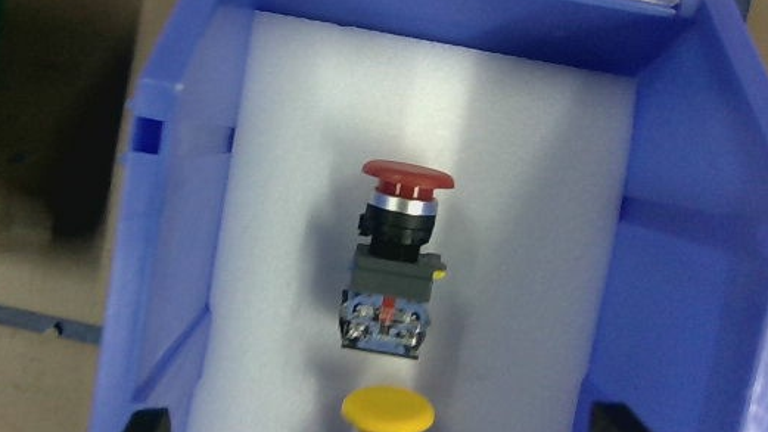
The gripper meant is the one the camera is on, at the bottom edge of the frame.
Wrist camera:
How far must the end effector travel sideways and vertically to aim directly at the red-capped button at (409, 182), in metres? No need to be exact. Right by 0.02m, up by 0.04m
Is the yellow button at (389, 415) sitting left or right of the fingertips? Right
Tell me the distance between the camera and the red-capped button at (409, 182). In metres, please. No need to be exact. About 0.27m
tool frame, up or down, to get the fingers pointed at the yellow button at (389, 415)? Down
